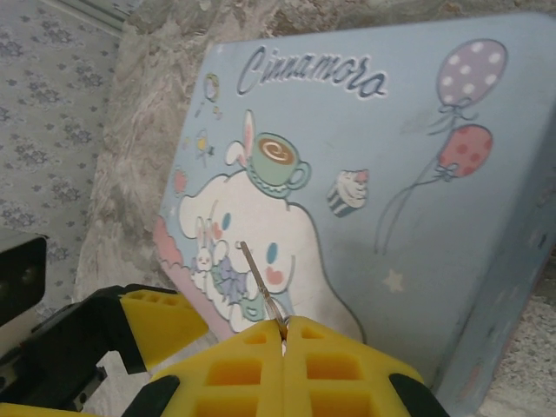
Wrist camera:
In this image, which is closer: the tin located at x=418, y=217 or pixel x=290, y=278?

the tin located at x=418, y=217

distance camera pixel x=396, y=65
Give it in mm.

roughly 99 millimeters

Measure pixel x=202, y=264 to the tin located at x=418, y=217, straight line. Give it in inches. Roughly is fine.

roughly 4 inches

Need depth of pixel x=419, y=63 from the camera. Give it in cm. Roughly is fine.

roughly 9 centimeters

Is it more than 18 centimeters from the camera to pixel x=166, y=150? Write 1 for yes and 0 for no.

1

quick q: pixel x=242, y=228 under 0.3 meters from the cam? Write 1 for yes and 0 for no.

1

